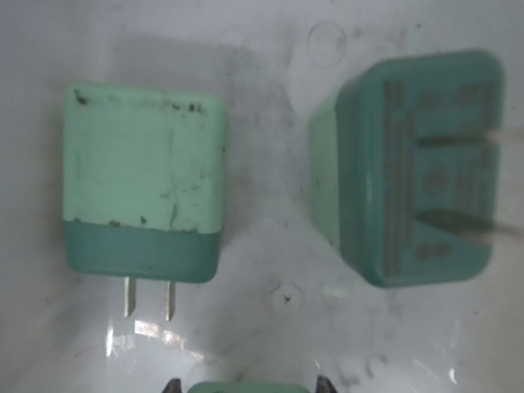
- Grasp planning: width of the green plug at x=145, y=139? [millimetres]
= 41
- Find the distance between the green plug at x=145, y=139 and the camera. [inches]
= 2.9
